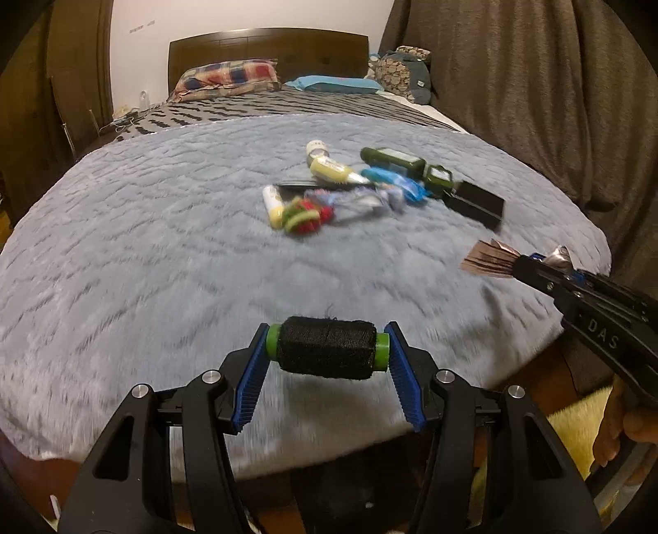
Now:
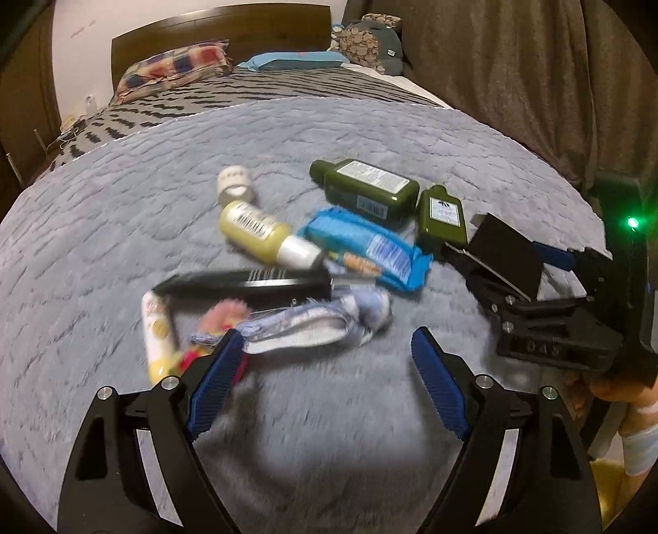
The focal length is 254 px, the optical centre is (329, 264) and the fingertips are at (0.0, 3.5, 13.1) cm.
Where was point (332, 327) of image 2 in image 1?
[375, 199]
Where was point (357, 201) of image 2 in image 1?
[389, 166]
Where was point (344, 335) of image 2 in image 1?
[380, 206]
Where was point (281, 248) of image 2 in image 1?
[349, 177]
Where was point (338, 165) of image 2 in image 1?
[378, 149]
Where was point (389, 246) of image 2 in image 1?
[407, 181]
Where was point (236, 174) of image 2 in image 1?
[320, 143]
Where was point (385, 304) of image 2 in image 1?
[403, 196]
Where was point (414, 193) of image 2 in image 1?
[422, 165]
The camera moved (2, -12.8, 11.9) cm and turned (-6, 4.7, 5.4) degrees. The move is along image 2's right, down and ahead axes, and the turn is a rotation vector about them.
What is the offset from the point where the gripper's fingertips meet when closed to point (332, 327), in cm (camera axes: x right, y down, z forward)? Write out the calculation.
Match in image 1: (375, 199)
Lens distortion: small
With the camera's turn undone = (375, 199) rotated by (6, -4.7, -5.4) degrees = (347, 167)
Disparity in y = 167 - 327 = -160 px
Pixels from centre = 167 - 264 = -97 px
Depth = (focal length * move down - pixels from centre * move ahead) / disparity = (254 * (-12.8) - (-97) * 11.9) / (-160) = (-3251.2 - (-1154.3)) / (-160) = -2096.9 / (-160) = 13.1 cm
Right of the camera ~ 0.2 cm
Down from the camera ~ 3.4 cm
From the fingertips = (right, down, depth) - fingertips = (0.2, 3.4, 13.1) - (0.0, 3.5, 13.1) = (0.2, -0.1, 0.0) cm
Between the fingers? yes
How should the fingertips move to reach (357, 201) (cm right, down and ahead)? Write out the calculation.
Match in image 1: (389, 166)
Lens distortion: too large to triangulate
Depth ~ 20.6 cm
Right of the camera ~ 2.4 cm
Down from the camera ~ -5.3 cm
From the fingertips = (right, down, depth) - fingertips = (2.4, -5.3, 20.6) - (0.0, 3.5, 13.1) = (2.4, -8.8, 7.5) cm
Between the fingers? no
